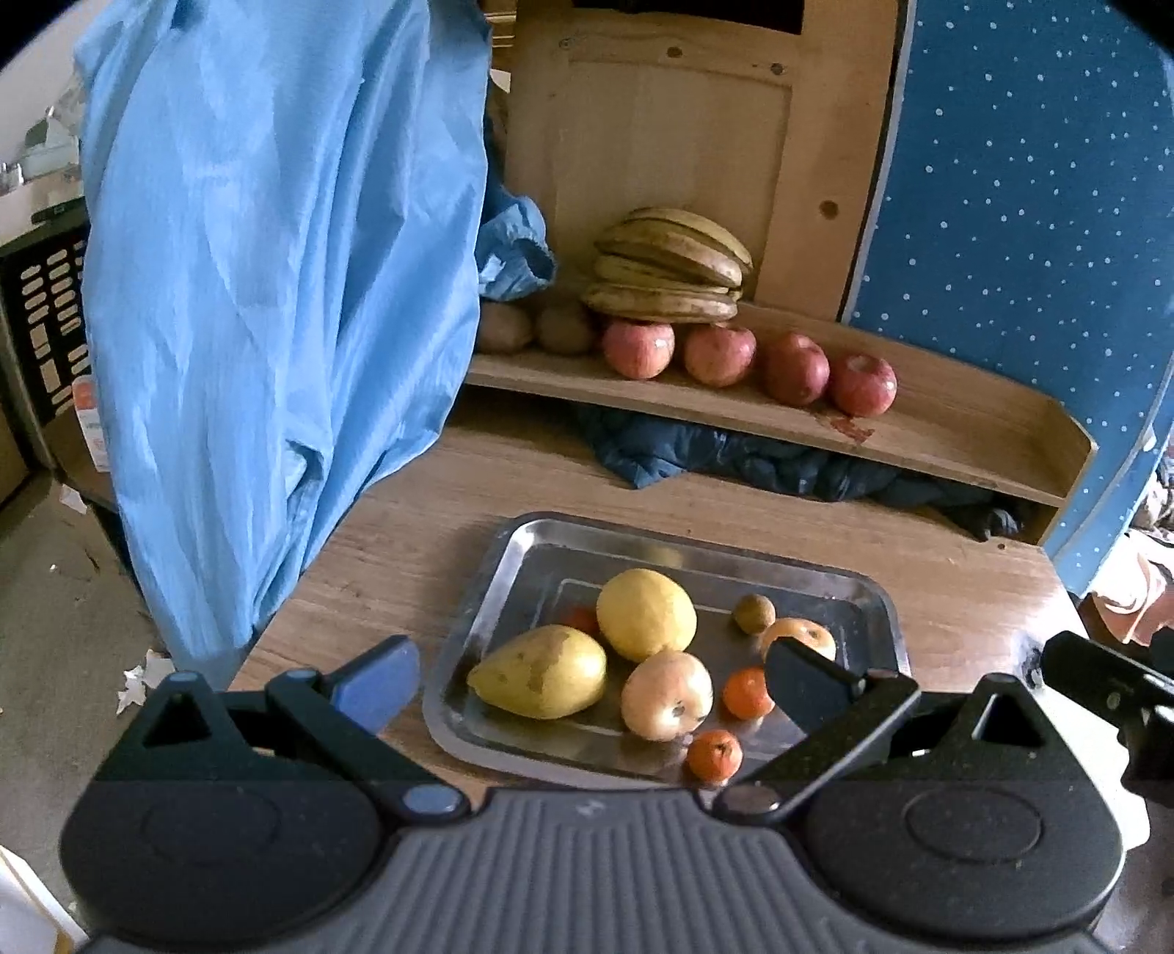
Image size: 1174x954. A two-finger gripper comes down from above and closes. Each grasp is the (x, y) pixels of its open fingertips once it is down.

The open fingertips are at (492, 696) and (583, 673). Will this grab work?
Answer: No

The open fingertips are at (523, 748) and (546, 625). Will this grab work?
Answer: Yes

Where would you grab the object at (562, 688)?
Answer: [[462, 707], [610, 662]]

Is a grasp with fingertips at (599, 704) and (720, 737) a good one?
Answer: No

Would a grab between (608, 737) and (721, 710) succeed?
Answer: Yes

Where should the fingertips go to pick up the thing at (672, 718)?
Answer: [[603, 732], [715, 692]]

